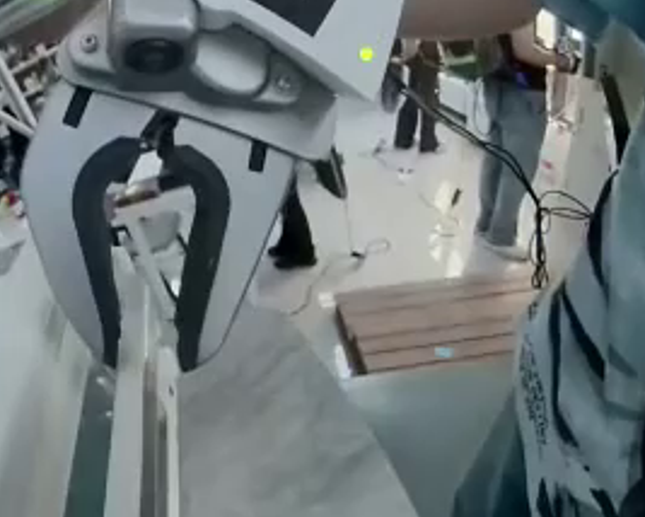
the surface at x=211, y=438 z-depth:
36.5 centimetres
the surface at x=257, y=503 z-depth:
30.5 centimetres
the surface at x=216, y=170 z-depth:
14.1 centimetres
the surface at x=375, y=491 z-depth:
32.1 centimetres
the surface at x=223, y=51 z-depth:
12.6 centimetres
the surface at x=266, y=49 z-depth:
13.4 centimetres
